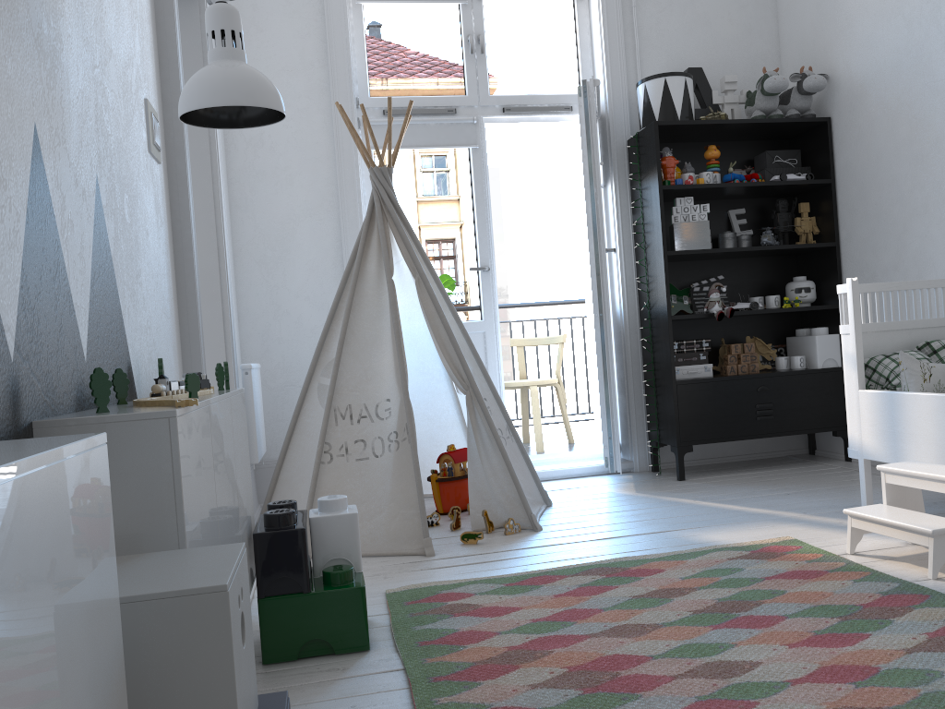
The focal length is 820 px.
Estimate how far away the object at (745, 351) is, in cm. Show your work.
Opposite edges: (719, 358), (776, 352)
Actual span: about 29.2 cm
Apparent span = sqrt((776 - 719)^2 + (358 - 352)^2) = 57 px
Depth = focal length * actual span / apparent span = 820 * 29.2 / 57 = 420.1 cm
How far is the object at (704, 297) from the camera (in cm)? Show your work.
Opposite edges: (691, 293), (726, 293)
Actual span: about 17.9 cm
Apparent span = 726 - 691 = 35 px
Depth = focal length * actual span / apparent span = 820 * 17.9 / 35 = 419.4 cm
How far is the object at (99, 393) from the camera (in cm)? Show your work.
Opposite edges: (95, 368), (108, 412)
Actual span: about 6.4 cm
Apparent span = sqrt((108 - 95)^2 + (412 - 368)^2) = 46 px
Depth = focal length * actual span / apparent span = 820 * 6.4 / 46 = 114.1 cm
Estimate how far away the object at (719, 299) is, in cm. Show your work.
Opposite edges: (717, 281), (717, 321)
Actual span: about 18.4 cm
Apparent span = 321 - 281 = 40 px
Depth = focal length * actual span / apparent span = 820 * 18.4 / 40 = 377.2 cm
